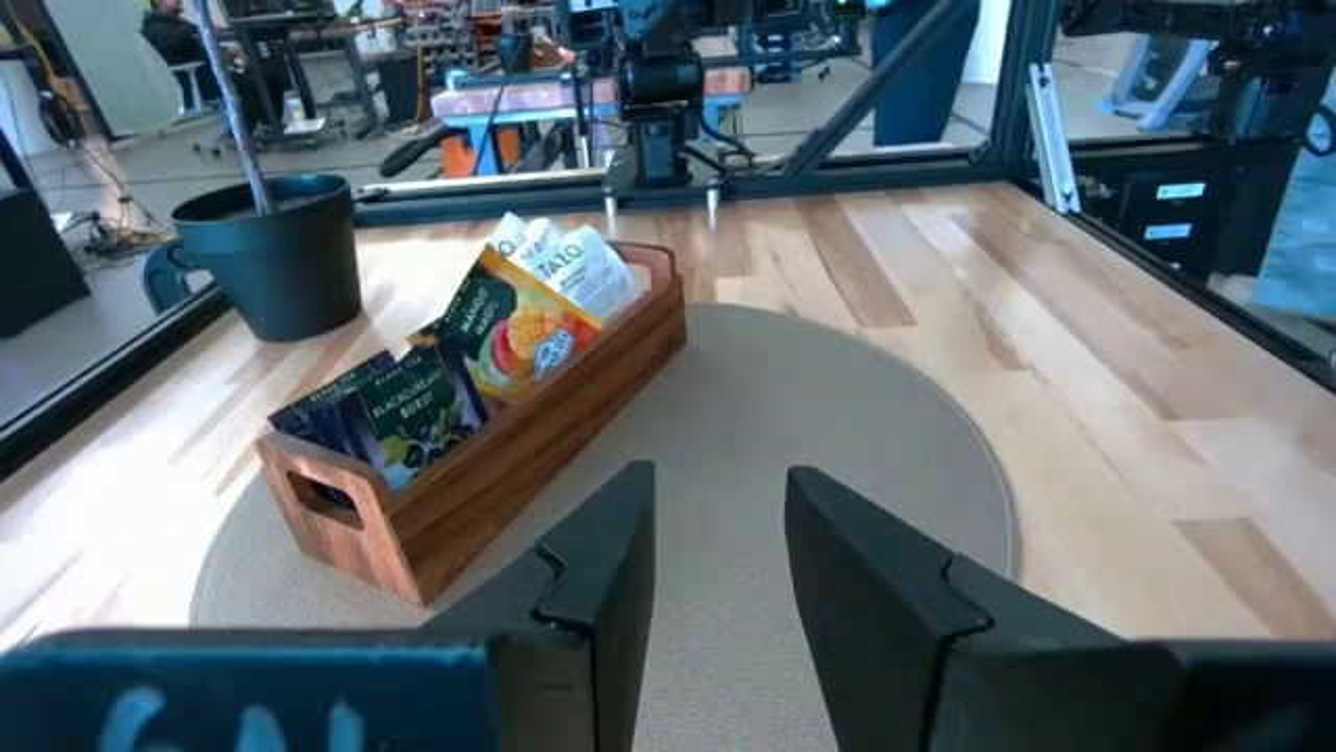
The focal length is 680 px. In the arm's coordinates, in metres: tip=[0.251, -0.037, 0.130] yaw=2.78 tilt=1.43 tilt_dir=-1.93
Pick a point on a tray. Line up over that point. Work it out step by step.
Tray: at (491, 471)
Where the gripper would land: below the image
Error right in the image: about -0.100 m
Error up in the image: about 0.164 m
Image right, in the arm's axes = (cos(yaw), sin(yaw)) = (cos(2.78), sin(2.78)) = (-0.935, 0.354)
Image up, in the arm's axes = (-sin(yaw), cos(yaw)) = (-0.354, -0.935)
Move = error right * image right + error up * image up = -0.100 * (-0.935, 0.354) + 0.164 * (-0.354, -0.935) = (0.035, -0.189) m
Goal = tip + move = (0.251, -0.037) + (0.035, -0.189) = (0.286, -0.226) m
Length of the move = sqrt(0.035^2 + (-0.189)^2) = 0.192 m
Lined up before moving (within 0.02 m)? 0.192 >= 0.02, so no
